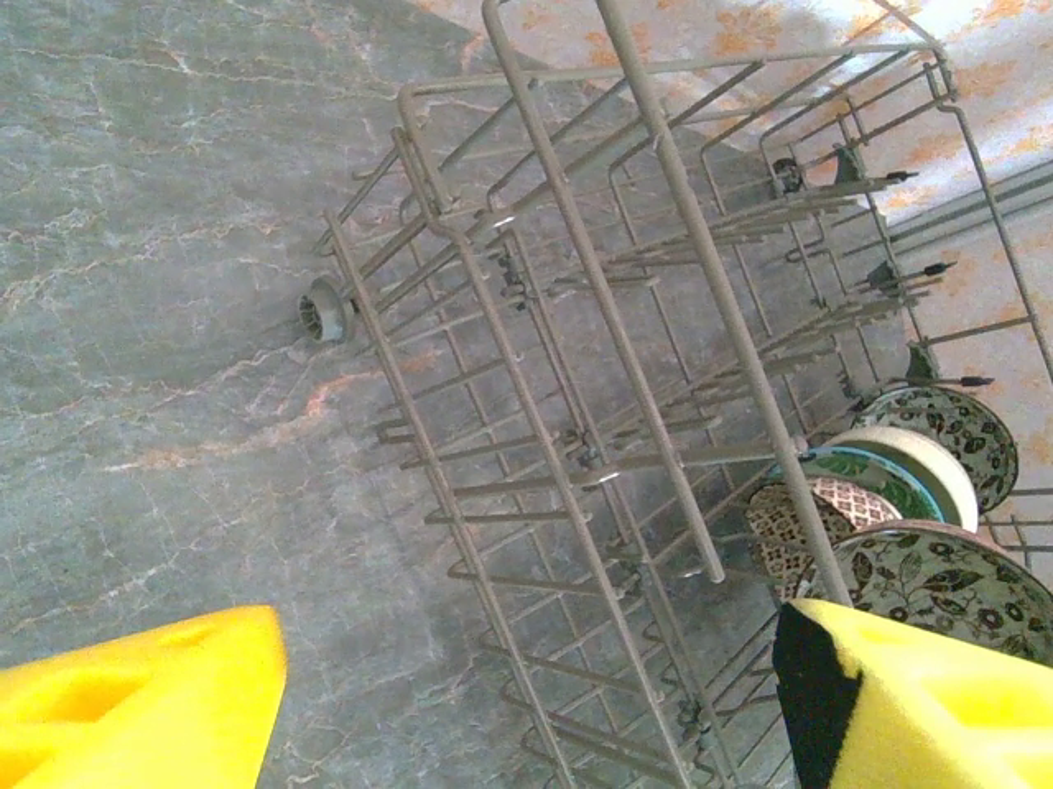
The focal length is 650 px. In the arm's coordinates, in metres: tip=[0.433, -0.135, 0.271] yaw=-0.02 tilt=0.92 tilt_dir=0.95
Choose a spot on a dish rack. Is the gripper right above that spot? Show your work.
Dish rack: at (589, 418)
Going straight down, the gripper lands at: (204, 592)
Offset right in the picture: about 0.225 m
Offset up in the picture: about 0.109 m
Picture right, in the arm's axes = (cos(yaw), sin(yaw)) = (cos(-0.02), sin(-0.02)) = (1.000, -0.020)
Picture up, in the arm's axes = (-sin(yaw), cos(yaw)) = (0.020, 1.000)
Move = offset right * picture right + offset up * picture up = 0.225 * (1.000, -0.020) + 0.109 * (0.020, 1.000) = (0.227, 0.104) m
Goal = tip + move = (0.433, -0.135) + (0.227, 0.104) = (0.660, -0.031) m
Length of the move = sqrt(0.227^2 + 0.104^2) = 0.250 m
Lined up (within 0.02 m)? 0.250 >= 0.02, so no
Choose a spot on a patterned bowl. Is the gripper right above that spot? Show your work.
Patterned bowl: at (930, 576)
Going straight down, the gripper lands at: (204, 592)
Offset right in the picture: about 0.303 m
Offset up in the picture: about 0.004 m
Picture right, in the arm's axes = (cos(yaw), sin(yaw)) = (cos(-0.02), sin(-0.02)) = (1.000, -0.020)
Picture up, in the arm's axes = (-sin(yaw), cos(yaw)) = (0.020, 1.000)
Move = offset right * picture right + offset up * picture up = 0.303 * (1.000, -0.020) + 0.004 * (0.020, 1.000) = (0.303, -0.002) m
Goal = tip + move = (0.433, -0.135) + (0.303, -0.002) = (0.736, -0.137) m
Length of the move = sqrt(0.303^2 + (-0.002)^2) = 0.303 m
Lined up (within 0.02 m)? 0.303 >= 0.02, so no
